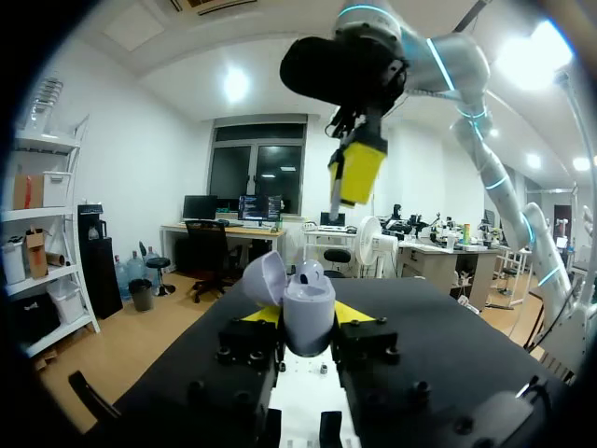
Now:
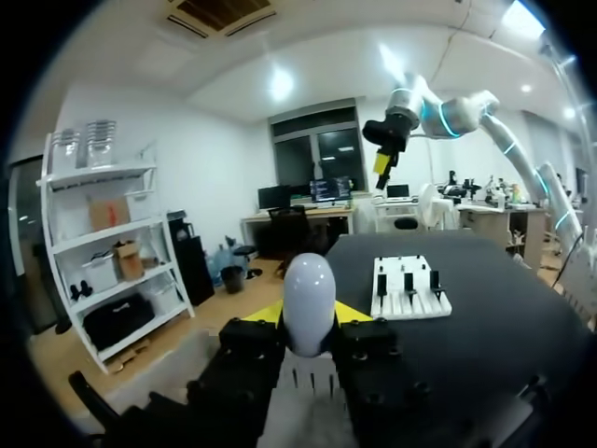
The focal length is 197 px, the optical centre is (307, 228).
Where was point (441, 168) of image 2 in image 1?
[385, 200]
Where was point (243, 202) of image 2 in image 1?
[167, 207]
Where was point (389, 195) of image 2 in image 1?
[322, 222]
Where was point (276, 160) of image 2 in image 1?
[211, 167]
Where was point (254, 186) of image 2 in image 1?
[182, 191]
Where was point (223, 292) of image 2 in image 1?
[131, 308]
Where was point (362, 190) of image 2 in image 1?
[294, 214]
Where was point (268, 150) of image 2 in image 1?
[205, 155]
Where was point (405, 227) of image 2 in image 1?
[335, 259]
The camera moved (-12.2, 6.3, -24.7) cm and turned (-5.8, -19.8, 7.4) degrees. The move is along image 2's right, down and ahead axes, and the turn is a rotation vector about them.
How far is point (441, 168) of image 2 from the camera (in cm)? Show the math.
Match in image 1: (385, 200)
Lens distortion: too large to triangulate
Depth ≈ 235.9 cm
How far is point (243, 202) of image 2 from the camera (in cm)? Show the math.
Match in image 1: (167, 207)
Lens distortion: too large to triangulate
Depth ≈ 303.4 cm
